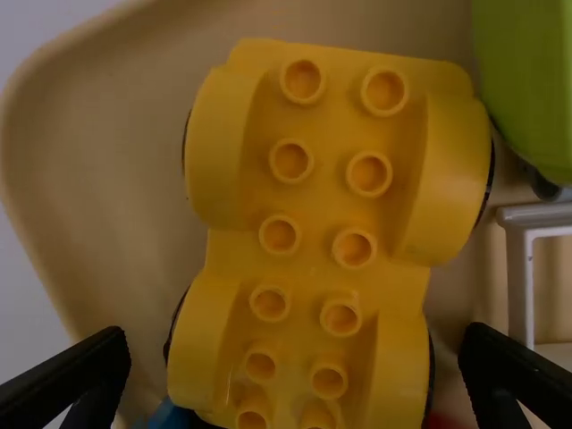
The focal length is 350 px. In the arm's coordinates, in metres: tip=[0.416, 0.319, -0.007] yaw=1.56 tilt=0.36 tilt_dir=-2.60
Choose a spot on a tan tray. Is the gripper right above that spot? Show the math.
Tan tray: pixel (107, 171)
Going straight down, the gripper lands at: (295, 344)
Error right in the image ≈ -0.058 m
Error up in the image ≈ 0.047 m
Image right, in the arm's axes = (cos(yaw), sin(yaw)) = (cos(1.56), sin(1.56)) = (0.011, 1.000)
Image up, in the arm's axes = (-sin(yaw), cos(yaw)) = (-1.000, 0.011)
Move = error right × image right + error up × image up = -0.058 × (0.011, 1.000) + 0.047 × (-1.000, 0.011) = (-0.048, -0.057) m
Goal = tip + move = (0.416, 0.319) + (-0.048, -0.057) = (0.368, 0.262) m
Distance to move = √((-0.048)² + (-0.057)²) = 0.075 m
Lined up (within 0.02 m)? 0.075 ≥ 0.02, so no
